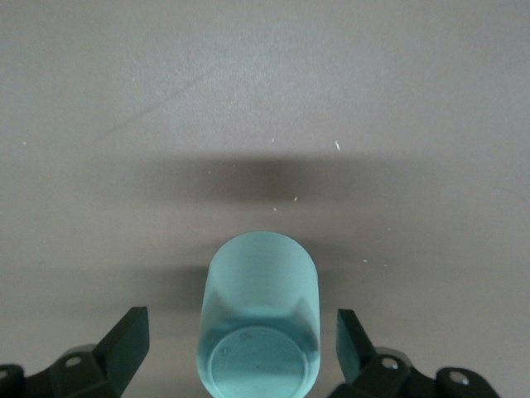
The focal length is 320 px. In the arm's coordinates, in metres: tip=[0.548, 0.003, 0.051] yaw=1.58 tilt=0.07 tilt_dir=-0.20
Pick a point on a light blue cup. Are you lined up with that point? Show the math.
Light blue cup: pixel (258, 351)
Going straight down, the gripper lands at: (245, 317)
Gap right in the image ≈ 0.007 m
Gap up in the image ≈ 0.001 m
Image right, in the arm's axes = (cos(yaw), sin(yaw)) = (cos(1.58), sin(1.58)) = (-0.009, 1.000)
Image up, in the arm's axes = (-sin(yaw), cos(yaw)) = (-1.000, -0.009)
Move = gap right × image right + gap up × image up = 0.007 × (-0.009, 1.000) + 0.001 × (-1.000, -0.009) = (-0.001, 0.007) m
Target = tip + move = (0.548, 0.003) + (-0.001, 0.007) = (0.547, 0.010) m
Length of the move = √((-0.001)² + 0.007²) = 0.007 m
Lined up (within 0.02 m)? 0.007 < 0.02, so yes
